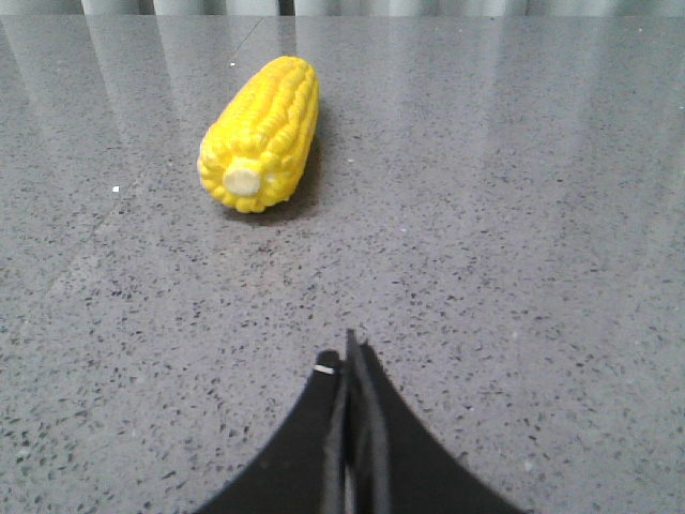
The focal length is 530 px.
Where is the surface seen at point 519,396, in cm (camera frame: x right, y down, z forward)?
(5.9, 5.0, 17.3)

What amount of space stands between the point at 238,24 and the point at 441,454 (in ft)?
2.06

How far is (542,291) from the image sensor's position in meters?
0.22

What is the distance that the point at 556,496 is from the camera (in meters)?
0.14

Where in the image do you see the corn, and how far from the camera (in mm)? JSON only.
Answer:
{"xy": [263, 132], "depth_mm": 239}

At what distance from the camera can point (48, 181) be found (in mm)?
298

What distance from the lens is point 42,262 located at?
9.26 inches

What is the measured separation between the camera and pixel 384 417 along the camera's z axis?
0.08 metres

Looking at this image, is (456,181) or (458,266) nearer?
(458,266)

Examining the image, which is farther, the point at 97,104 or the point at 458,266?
the point at 97,104

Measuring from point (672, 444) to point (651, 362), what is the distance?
0.111ft

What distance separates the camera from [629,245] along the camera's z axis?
243 millimetres

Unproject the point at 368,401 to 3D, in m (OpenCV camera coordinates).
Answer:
(0.005, 0.026, 0.089)

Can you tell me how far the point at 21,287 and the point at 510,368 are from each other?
196 mm

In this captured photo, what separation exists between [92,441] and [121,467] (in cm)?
1.4

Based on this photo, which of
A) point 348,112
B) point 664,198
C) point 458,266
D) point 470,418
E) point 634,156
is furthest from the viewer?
point 348,112

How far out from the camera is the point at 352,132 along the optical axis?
1.159 feet

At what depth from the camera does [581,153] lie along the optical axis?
322mm
